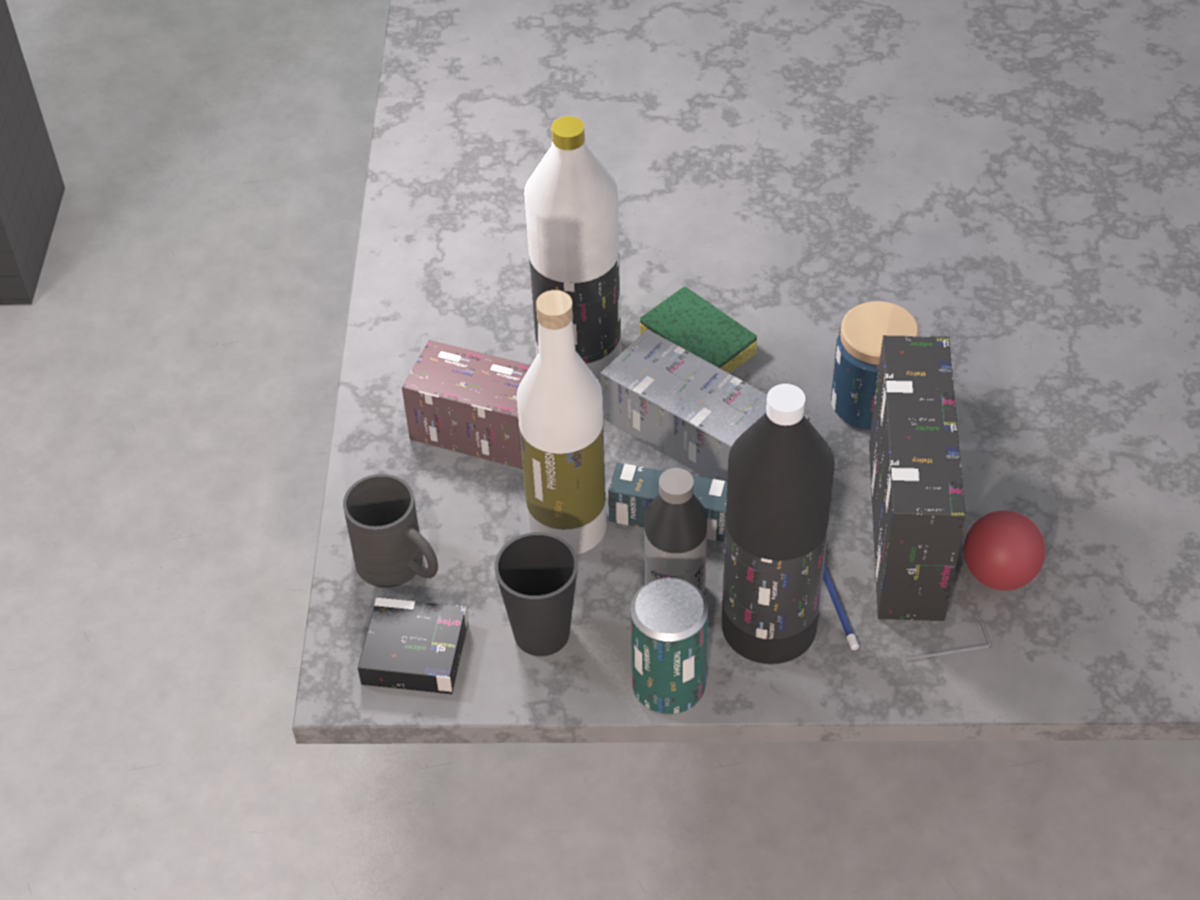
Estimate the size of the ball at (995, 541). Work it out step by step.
Real size ≈ 7.2 cm
Edge pixels: (976, 521), (1032, 578)
Size in the image = √((1032 − 976)² + (578 − 521)²) = 80 px
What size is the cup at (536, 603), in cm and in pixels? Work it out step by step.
Real size ≈ 11.5 cm
Edge pixels: (536, 532), (536, 655)
Size in the image = 655 − 532 = 123 px
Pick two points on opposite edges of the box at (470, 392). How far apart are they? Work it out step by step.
Real size ≈ 10.1 cm
Edge pixels: (456, 451), (481, 353)
Size in the image = √((481 − 456)² + (451 − 353)²) = 101 px
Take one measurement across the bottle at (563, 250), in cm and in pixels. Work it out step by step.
Real size ≈ 8.5 cm
Edge pixels: (529, 251), (618, 249)
Size in the image = √((618 − 529)² + (251 − 249)²) = 89 px
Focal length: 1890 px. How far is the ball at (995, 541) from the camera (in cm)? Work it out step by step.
Distance from the camera = focal length × real size ÷ size in the image = 1890 × 7.2 ÷ 80 = 170.1 cm
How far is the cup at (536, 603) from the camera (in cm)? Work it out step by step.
Distance from the camera = focal length × real size ÷ size in the image = 1890 × 11.5 ÷ 123 = 176.7 cm
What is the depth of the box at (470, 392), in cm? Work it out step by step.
Distance from the camera = focal length × real size ÷ size in the image = 1890 × 10.1 ÷ 101 = 189.0 cm
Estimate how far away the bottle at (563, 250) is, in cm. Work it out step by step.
Distance from the camera = focal length × real size ÷ size in the image = 1890 × 8.5 ÷ 89 = 180.5 cm
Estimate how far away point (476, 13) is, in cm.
235.3
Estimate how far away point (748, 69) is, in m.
2.268
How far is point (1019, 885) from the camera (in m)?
2.271
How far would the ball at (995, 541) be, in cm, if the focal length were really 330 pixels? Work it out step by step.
Distance from the camera = focal length × real size ÷ size in the image = 330 × 7.2 ÷ 80 = 29.7 cm
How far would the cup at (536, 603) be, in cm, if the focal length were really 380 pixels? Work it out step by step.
Distance from the camera = focal length × real size ÷ size in the image = 380 × 11.5 ÷ 123 = 35.5 cm
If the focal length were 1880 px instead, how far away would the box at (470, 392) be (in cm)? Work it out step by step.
Distance from the camera = focal length × real size ÷ size in the image = 1880 × 10.1 ÷ 101 = 188.0 cm
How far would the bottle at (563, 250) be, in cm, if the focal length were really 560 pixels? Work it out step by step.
Distance from the camera = focal length × real size ÷ size in the image = 560 × 8.5 ÷ 89 = 53.5 cm
